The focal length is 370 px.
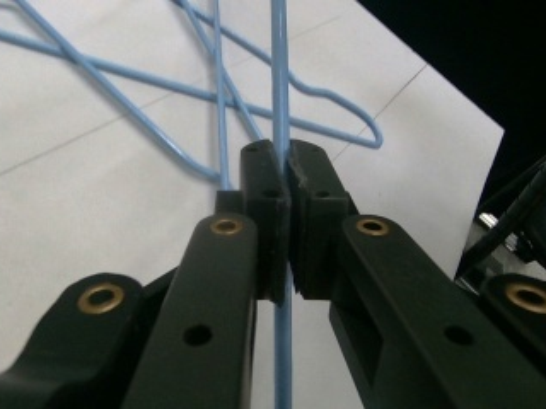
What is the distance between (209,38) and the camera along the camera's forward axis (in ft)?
0.823

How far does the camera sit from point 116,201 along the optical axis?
0.160 m

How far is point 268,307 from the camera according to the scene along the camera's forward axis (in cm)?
17.0

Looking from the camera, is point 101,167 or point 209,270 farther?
point 101,167

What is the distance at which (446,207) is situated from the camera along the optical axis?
27.7 centimetres

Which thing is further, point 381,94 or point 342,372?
point 381,94

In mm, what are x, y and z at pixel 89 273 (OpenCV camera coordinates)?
(-71, 27, 140)

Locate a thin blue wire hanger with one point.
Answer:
(280, 103)

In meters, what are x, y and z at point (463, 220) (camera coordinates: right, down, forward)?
(0.139, 0.012, 0.278)

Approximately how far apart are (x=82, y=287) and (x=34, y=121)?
131mm

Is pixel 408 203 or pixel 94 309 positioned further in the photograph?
pixel 408 203

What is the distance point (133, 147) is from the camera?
0.178m

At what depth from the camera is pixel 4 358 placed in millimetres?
115

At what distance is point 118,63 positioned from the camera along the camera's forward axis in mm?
200

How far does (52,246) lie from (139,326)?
0.328 ft

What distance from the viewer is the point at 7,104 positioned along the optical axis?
157 millimetres

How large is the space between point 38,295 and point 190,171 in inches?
3.46

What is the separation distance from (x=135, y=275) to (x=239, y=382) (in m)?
0.114
